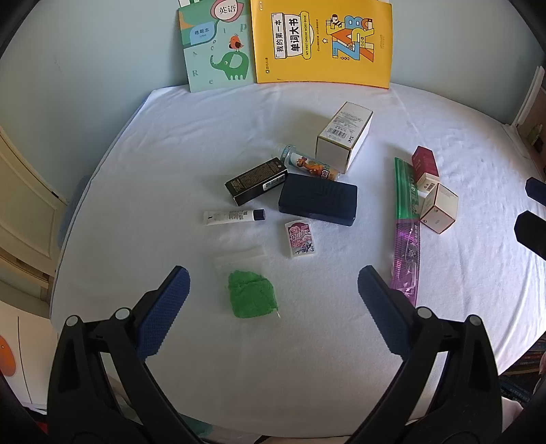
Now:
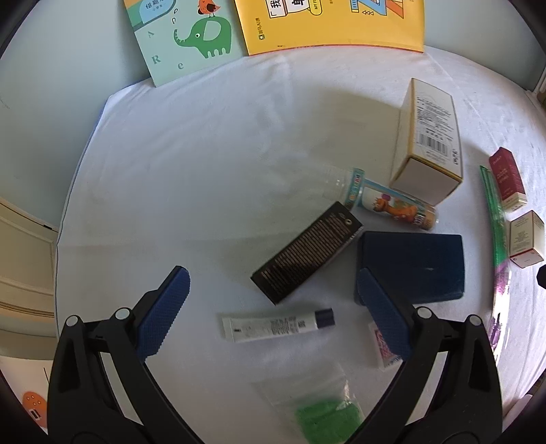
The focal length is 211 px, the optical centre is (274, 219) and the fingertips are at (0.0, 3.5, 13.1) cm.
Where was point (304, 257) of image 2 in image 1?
[253, 177]
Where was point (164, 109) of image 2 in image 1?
[196, 109]
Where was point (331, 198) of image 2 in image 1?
[274, 156]
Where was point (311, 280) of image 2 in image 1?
[257, 197]
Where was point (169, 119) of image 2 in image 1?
[199, 115]
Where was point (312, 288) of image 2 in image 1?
[257, 201]
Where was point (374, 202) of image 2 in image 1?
[297, 160]
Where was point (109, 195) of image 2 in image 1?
[147, 152]
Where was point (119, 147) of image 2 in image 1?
[161, 125]
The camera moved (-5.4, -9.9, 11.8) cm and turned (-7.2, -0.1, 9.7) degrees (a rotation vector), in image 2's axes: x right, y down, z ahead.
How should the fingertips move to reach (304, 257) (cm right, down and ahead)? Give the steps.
In image 1: (253, 177)
Lens distortion: small
Without the rotation = (253, 177) rotated by (7.2, 0.1, -9.7) degrees = (243, 153)
Disparity in y = 153 - 257 = -104 px
Pixels from centre = 153 - 219 = -66 px
Depth = (focal length * move down - pixels from centre * move ahead) / disparity = (211 * (-9.9) - (-66) * 11.8) / (-104) = (-2088.9 - (-778.8)) / (-104) = -1310.1 / (-104) = 12.6 cm
Right of the camera = (x - centre x) * depth / focal length = (304 - 274) * 12.6 / 211 = 1.8 cm
Down from the camera = (y - centre y) * depth / focal length = (257 - 219) * 12.6 / 211 = 2.3 cm
Offset = (right, down, depth) - fingertips = (1.8, 2.3, 12.6) - (0.0, 3.5, 13.1) = (1.8, -1.2, -0.5) cm
Between the fingers? maybe
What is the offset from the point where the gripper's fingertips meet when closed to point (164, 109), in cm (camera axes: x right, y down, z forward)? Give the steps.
In image 1: (196, 109)
Lens distortion: too large to triangulate
Estimated depth ~ 22.1 cm
Right of the camera ~ -14.4 cm
Down from the camera ~ -14.4 cm
Offset = (right, down, depth) - fingertips = (-14.4, -14.4, 22.1) - (0.0, 3.5, 13.1) = (-14.4, -17.9, 9.0) cm
Between the fingers? no
